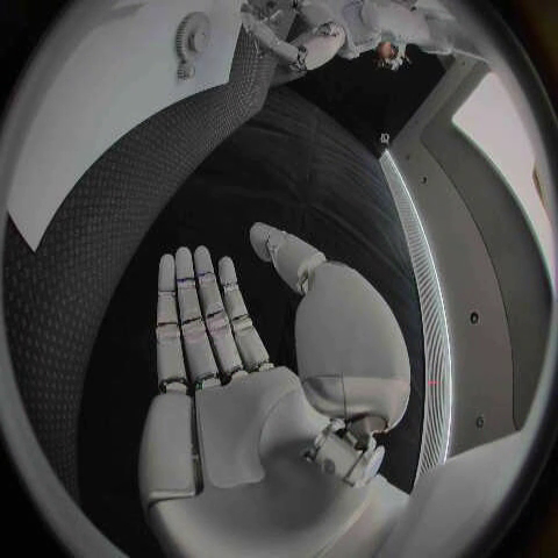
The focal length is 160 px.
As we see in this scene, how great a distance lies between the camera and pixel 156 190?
191 mm

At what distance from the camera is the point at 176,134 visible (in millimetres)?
176

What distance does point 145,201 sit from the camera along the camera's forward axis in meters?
0.18

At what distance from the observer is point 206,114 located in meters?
0.22

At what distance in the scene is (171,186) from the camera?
228mm

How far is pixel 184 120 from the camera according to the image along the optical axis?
0.18 metres

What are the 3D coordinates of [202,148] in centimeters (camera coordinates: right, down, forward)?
(-15.9, -22.9, 27.5)

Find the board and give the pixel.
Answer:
[93,105]

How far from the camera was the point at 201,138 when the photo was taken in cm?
25.3

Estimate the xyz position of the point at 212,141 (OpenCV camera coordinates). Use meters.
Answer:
(-0.149, -0.260, 0.297)

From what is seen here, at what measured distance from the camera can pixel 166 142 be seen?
0.542ft
